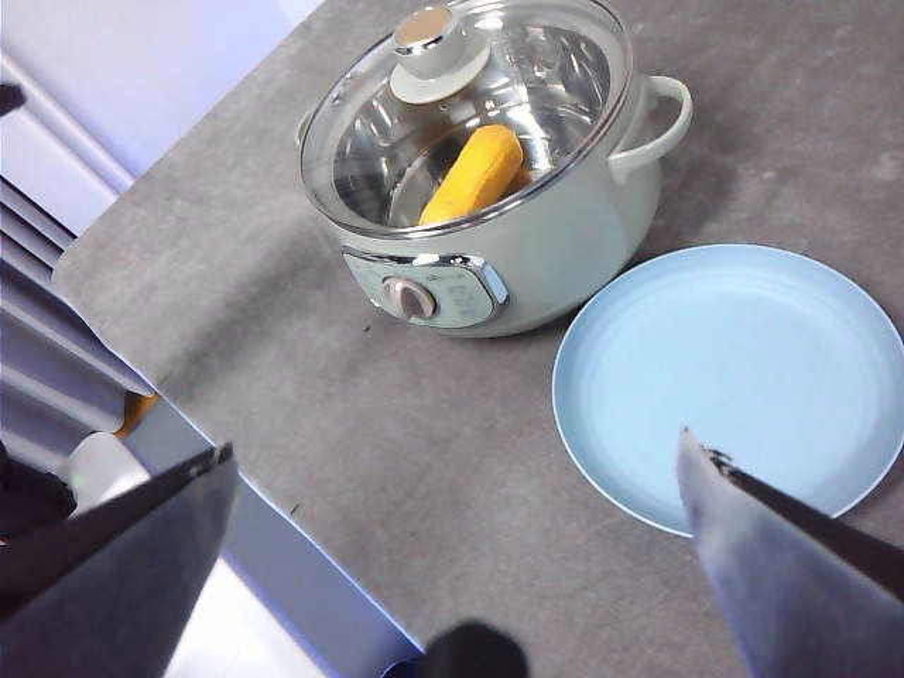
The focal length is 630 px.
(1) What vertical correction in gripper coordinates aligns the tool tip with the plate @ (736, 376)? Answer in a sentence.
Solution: You'd move 96 mm down.
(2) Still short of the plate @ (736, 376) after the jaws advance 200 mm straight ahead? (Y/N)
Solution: Y.
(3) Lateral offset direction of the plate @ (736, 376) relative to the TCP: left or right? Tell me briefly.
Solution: The plate @ (736, 376)? right.
